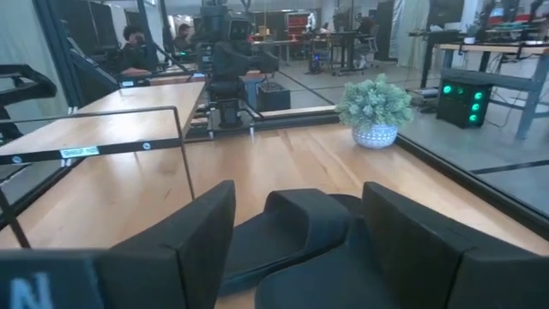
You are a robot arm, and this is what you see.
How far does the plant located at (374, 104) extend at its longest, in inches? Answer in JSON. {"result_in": 5.7}
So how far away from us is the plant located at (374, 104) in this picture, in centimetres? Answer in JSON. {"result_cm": 55.2}
